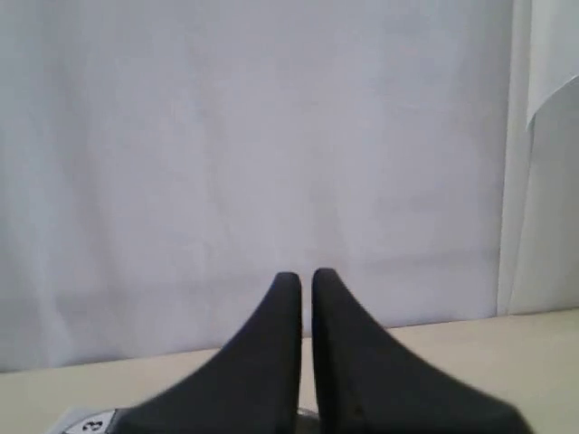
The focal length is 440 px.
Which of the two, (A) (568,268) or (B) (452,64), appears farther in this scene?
(A) (568,268)

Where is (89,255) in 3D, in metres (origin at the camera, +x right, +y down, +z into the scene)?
(-0.317, 0.090, 0.715)

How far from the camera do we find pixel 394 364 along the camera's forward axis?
0.070 m

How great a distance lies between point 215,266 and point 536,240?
0.515m

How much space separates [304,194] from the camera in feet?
2.307

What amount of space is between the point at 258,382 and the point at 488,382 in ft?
1.967

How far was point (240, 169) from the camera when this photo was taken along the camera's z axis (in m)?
0.696

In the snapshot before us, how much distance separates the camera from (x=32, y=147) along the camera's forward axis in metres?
0.687

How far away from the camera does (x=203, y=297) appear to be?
729 mm

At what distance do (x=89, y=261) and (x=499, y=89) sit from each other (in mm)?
693

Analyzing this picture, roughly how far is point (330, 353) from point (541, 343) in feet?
2.278

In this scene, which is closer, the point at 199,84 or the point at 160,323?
the point at 199,84

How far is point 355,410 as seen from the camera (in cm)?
5.5

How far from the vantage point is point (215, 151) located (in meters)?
0.691

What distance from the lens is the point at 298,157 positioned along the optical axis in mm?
693

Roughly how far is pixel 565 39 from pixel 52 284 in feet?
2.724

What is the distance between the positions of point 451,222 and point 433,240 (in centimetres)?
4.0

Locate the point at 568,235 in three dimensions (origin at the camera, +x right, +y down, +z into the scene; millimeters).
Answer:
(445, 58, 716)

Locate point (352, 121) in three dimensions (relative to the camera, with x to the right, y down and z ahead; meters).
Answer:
(0.098, -0.119, 0.686)

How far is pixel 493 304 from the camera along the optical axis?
738mm

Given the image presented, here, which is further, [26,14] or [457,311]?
[457,311]
